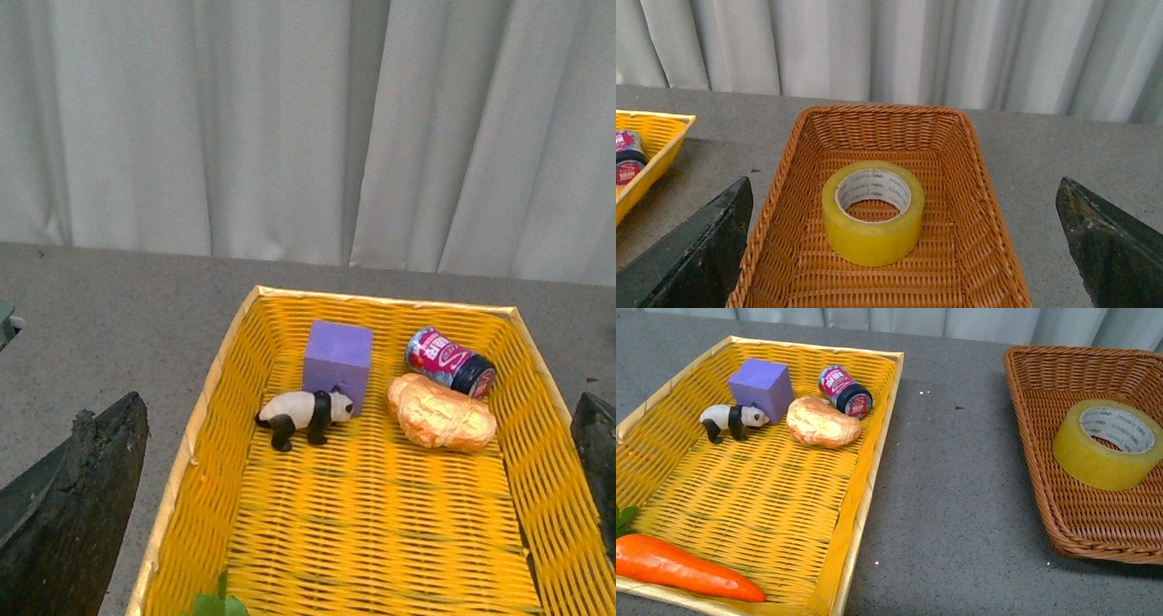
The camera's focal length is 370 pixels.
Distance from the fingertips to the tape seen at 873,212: 0.371 m.
